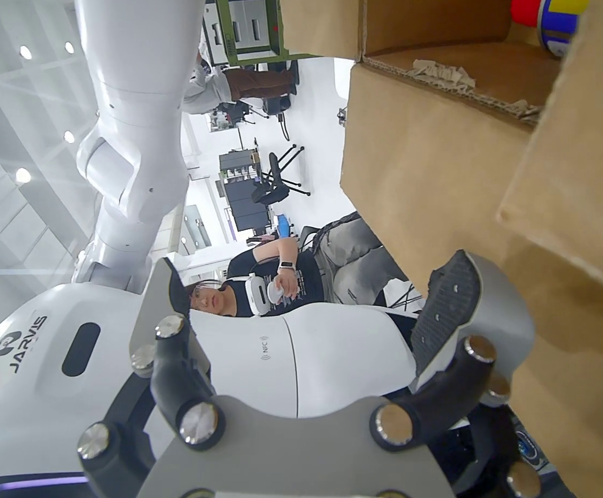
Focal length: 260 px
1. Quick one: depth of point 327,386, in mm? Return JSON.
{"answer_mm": 355}
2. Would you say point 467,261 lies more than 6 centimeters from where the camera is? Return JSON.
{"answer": true}
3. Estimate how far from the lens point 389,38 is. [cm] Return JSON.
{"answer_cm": 21}
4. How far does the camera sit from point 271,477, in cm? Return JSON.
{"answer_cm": 5}
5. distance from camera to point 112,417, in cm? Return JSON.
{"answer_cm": 7}
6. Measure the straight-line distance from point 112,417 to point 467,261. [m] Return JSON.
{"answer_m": 0.12}
